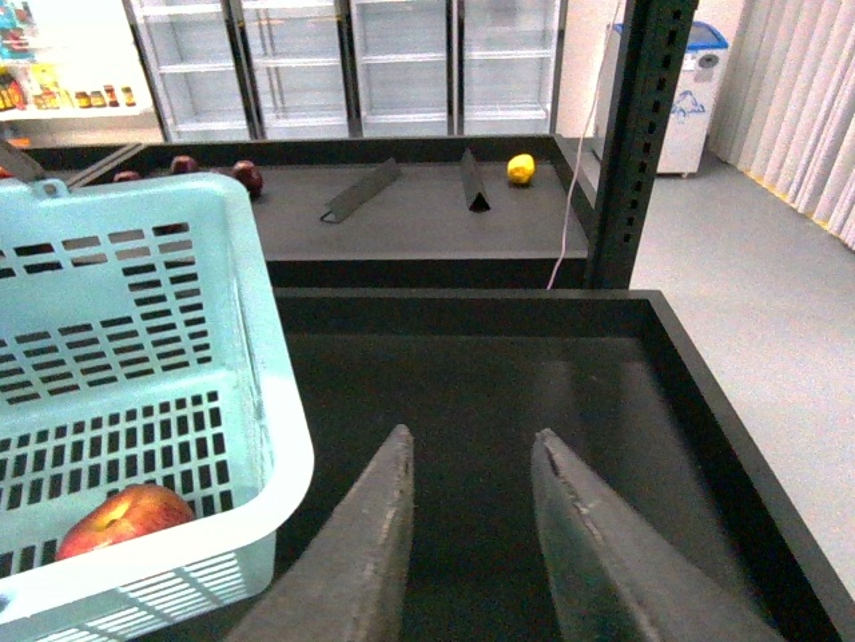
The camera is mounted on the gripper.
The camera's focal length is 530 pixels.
- fingertips → the basket near x=147, y=364: 448 mm
